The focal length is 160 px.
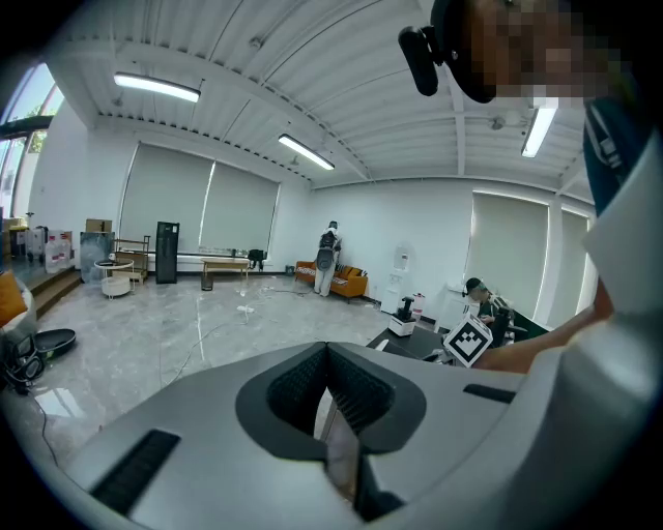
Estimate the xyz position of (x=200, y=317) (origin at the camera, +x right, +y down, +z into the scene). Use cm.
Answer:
(-159.1, 64.0, 152.9)

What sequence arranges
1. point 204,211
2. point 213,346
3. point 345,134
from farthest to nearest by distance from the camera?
1. point 204,211
2. point 345,134
3. point 213,346

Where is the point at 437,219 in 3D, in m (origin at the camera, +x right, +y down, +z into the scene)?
(2.117, -0.896, 2.683)

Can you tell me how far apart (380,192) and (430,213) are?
1.270 m

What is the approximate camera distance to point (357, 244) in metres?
3.805

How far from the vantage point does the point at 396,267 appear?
299.8cm

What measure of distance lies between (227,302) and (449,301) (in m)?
3.478

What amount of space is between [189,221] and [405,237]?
188.19 inches

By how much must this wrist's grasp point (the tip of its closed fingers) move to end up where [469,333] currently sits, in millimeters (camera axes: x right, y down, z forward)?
(230, 65, 92)

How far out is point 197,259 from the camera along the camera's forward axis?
2910 millimetres

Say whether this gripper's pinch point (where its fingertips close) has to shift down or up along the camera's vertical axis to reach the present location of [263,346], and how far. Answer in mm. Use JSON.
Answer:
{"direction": "down", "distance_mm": 759}

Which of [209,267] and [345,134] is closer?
[345,134]

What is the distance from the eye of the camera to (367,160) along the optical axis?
2970mm

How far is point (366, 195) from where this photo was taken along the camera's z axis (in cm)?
366.5

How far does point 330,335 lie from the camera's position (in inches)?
73.03

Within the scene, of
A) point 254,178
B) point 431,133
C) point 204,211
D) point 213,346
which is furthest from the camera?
point 254,178

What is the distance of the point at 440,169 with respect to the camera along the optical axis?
2.392 metres

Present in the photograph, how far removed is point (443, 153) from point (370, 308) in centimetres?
327.3

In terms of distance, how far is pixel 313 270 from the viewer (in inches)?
152.43

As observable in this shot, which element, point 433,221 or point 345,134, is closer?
point 345,134

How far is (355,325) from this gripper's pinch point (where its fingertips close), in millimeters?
2341

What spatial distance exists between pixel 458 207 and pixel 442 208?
30.8cm

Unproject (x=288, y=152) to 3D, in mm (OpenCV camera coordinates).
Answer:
(-967, -2580, 3060)

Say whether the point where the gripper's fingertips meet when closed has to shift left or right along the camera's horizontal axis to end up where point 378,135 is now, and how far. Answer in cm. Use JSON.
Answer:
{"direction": "right", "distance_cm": 77.8}

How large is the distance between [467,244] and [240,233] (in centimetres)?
508.9

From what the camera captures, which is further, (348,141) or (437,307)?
(437,307)

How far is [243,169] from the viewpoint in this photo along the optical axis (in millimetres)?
3236
